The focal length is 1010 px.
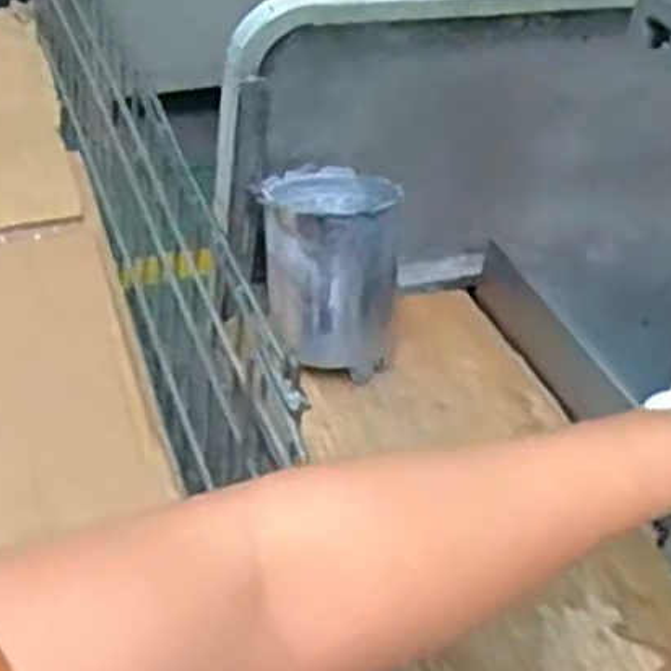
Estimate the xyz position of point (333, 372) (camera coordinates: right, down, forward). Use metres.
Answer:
(-0.001, 0.025, 0.686)

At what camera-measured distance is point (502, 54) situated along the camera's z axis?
71.2 centimetres

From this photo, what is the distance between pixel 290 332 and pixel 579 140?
30.6 centimetres

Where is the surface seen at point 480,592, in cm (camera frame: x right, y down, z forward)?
(5.2, 9.2, 36.9)

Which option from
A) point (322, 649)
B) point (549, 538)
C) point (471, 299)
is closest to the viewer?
point (322, 649)

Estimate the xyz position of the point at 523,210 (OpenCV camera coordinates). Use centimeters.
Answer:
(15.7, -10.4, 83.4)

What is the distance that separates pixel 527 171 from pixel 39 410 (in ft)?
1.994

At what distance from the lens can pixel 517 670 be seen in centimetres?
54.2

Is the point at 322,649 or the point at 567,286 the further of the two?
the point at 567,286

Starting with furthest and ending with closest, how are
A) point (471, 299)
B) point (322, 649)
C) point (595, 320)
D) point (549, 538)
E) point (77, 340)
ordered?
point (77, 340) → point (471, 299) → point (595, 320) → point (549, 538) → point (322, 649)

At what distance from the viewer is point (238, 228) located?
700 millimetres

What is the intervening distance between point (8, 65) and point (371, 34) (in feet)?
2.479

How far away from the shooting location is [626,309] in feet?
2.290

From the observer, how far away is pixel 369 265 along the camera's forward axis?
655 mm

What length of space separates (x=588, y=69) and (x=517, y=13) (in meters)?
0.101

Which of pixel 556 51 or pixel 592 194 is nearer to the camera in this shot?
pixel 556 51

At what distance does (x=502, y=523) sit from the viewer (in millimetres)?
367

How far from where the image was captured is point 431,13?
2.142 feet

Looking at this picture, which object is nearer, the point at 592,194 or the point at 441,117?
the point at 441,117

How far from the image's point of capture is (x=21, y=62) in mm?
1248

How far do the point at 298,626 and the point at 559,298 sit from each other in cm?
42.2

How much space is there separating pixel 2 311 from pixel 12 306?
0.012 meters

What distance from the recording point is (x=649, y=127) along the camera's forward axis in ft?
2.655
